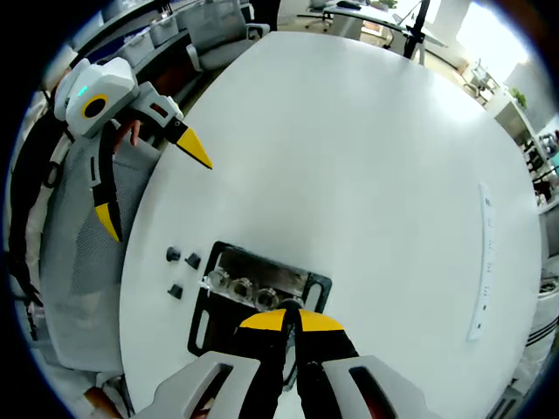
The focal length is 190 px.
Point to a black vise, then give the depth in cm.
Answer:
[205, 327], 18.1 cm

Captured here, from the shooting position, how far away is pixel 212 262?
0.198 metres

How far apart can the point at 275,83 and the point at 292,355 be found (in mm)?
417

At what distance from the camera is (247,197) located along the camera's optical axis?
21.9 cm

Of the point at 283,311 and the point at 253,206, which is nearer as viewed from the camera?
the point at 283,311

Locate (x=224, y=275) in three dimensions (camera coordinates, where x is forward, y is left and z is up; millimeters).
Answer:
(151, 56, -48)

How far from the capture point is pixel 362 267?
19.2 centimetres

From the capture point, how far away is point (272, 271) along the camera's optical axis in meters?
0.156

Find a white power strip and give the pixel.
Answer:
(485, 262)

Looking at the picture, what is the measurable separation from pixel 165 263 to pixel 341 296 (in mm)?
223

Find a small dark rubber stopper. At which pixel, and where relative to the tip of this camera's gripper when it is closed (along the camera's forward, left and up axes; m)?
[291,305], offset (-0.003, 0.001, 0.002)

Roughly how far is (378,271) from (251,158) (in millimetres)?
210

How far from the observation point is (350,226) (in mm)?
204

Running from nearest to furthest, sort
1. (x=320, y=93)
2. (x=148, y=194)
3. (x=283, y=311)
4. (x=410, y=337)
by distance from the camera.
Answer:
(x=283, y=311), (x=410, y=337), (x=148, y=194), (x=320, y=93)

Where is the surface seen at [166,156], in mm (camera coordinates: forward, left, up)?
(245, 199, 106)

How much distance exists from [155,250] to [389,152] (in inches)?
14.19

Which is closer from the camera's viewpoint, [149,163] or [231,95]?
[149,163]

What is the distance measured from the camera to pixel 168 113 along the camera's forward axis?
132 millimetres

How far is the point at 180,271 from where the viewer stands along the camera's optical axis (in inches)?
7.89

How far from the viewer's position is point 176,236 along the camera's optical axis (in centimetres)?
21.2
